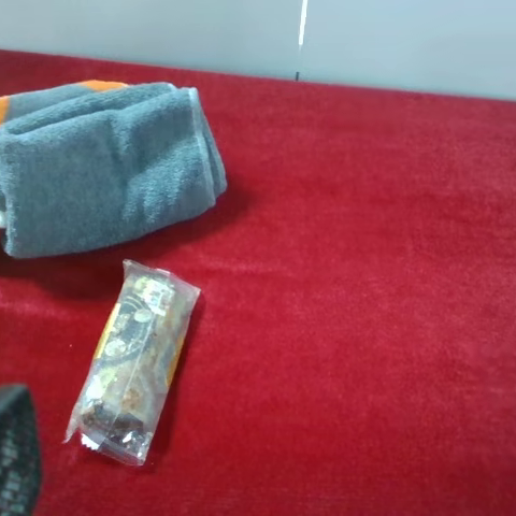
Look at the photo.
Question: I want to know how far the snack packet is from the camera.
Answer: approximately 15.9 inches

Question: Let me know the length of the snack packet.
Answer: approximately 5.3 inches

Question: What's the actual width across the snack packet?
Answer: approximately 2.0 inches

